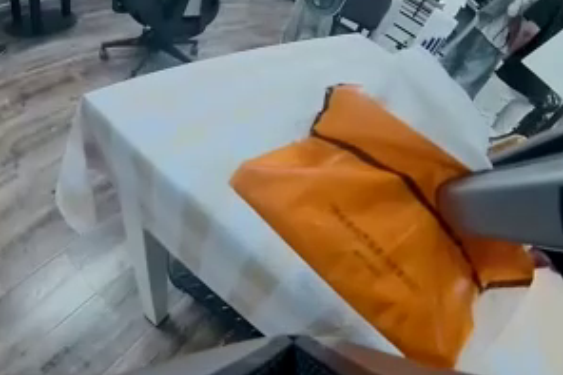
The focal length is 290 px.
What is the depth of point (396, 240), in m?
0.12
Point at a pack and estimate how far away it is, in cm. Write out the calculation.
Position in the image: (371, 217)
Edge pixels: (328, 285), (454, 158)
Size in pixels = √((454 − 328)² + (285 − 158)²) = 179 px
Real size ≈ 8.1 cm
Depth = focal length × real size / size in pixels = 290 × 8.1 / 179 = 13.1 cm
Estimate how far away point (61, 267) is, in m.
0.72
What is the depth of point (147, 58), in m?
1.34
